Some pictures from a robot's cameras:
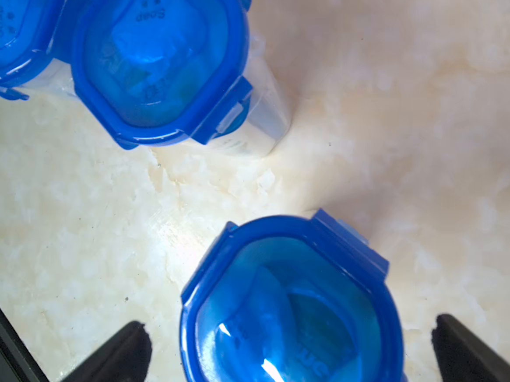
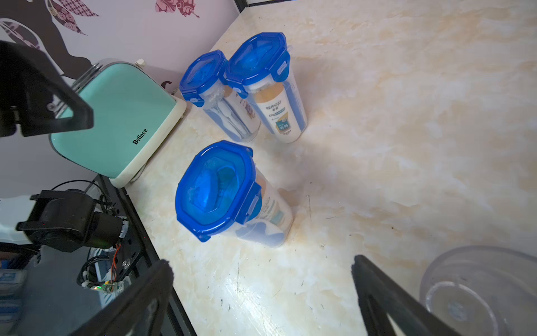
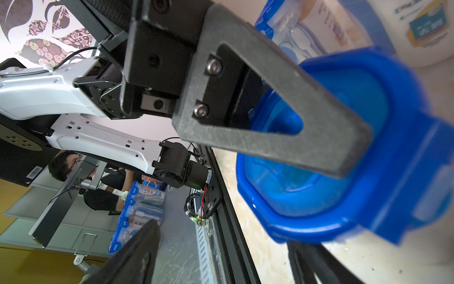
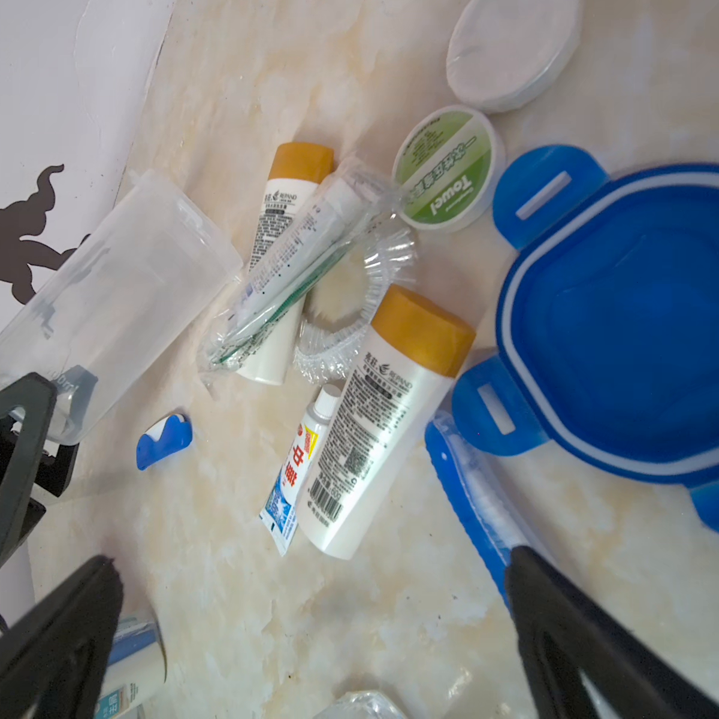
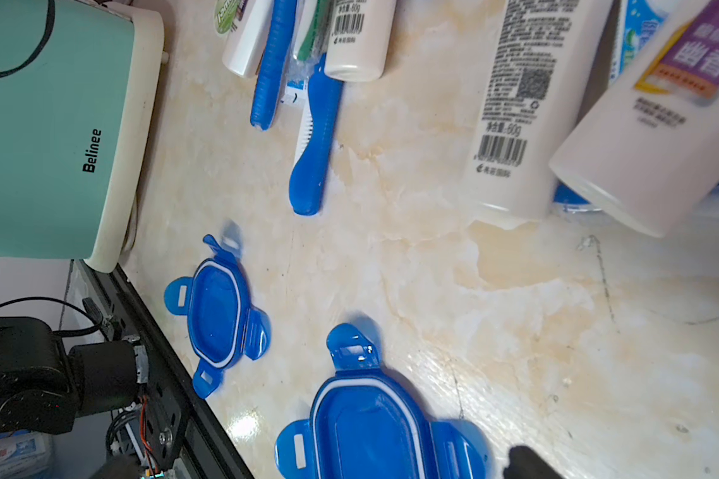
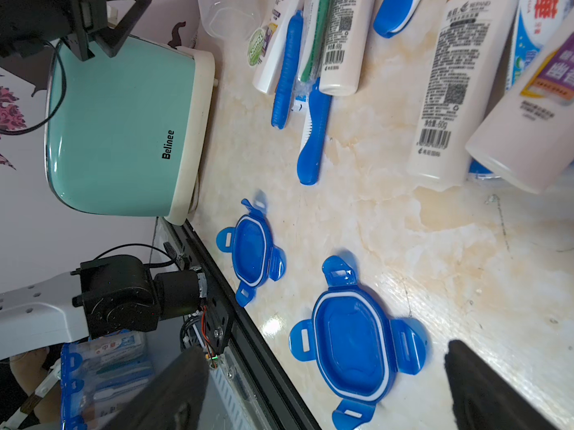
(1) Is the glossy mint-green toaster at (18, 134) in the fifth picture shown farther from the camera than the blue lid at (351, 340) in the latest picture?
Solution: yep
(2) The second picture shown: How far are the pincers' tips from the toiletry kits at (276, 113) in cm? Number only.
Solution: 21.5
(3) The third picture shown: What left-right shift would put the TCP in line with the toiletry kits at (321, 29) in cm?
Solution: 12.3 to the right
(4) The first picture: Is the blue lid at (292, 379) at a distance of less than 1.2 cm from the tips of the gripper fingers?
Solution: nope
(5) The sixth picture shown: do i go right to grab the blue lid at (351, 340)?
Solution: yep
